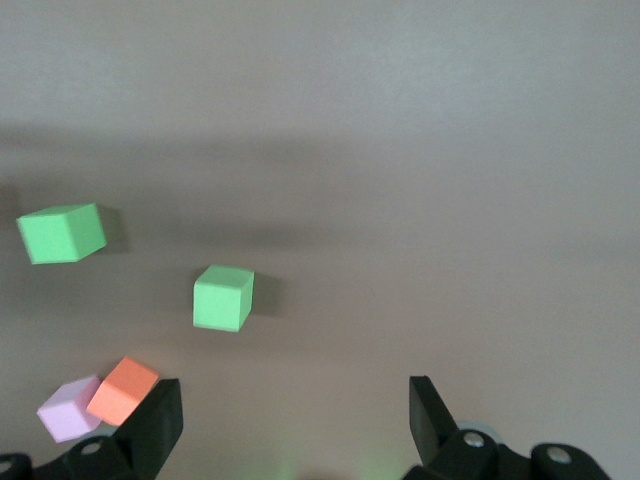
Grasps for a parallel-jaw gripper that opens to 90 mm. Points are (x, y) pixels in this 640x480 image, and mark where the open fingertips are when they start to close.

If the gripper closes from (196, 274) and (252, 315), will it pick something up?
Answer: Yes

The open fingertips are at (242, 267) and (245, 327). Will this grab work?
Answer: Yes

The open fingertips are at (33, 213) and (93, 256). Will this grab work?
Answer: Yes

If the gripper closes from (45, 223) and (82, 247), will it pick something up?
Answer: No

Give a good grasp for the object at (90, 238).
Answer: [[37, 207], [92, 257]]

